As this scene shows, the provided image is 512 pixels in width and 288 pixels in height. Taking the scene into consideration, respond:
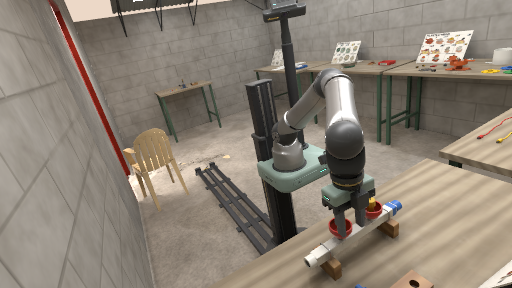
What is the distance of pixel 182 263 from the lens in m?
1.893

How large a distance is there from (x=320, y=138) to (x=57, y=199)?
3.087m

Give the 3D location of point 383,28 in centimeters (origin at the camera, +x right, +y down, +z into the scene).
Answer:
(156.7, -142.0, 313.7)

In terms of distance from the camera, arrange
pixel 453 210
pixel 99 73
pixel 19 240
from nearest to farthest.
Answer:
1. pixel 19 240
2. pixel 453 210
3. pixel 99 73

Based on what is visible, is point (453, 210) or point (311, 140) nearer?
point (453, 210)

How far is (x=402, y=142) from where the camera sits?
9.643ft

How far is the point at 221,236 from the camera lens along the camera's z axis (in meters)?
2.078

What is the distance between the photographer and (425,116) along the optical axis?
3056 mm

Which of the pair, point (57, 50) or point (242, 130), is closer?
point (57, 50)

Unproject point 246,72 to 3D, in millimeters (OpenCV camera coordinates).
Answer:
(-197, -1484, 5298)

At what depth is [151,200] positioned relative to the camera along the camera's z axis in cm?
280.1

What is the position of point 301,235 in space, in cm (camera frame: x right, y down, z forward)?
(14.2, 28.6, 79.7)

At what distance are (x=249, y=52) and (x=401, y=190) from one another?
481.0 cm

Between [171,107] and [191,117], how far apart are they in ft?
1.388

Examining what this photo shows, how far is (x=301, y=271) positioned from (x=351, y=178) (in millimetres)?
325

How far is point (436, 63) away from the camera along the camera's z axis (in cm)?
254.9

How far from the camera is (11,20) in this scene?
962mm

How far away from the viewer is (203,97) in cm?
500.9

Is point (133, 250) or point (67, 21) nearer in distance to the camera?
point (133, 250)

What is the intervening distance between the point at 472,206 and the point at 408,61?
2.622 m

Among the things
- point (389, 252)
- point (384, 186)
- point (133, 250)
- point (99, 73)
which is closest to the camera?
point (389, 252)

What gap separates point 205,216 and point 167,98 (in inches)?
118.62

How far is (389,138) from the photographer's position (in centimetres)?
290.6
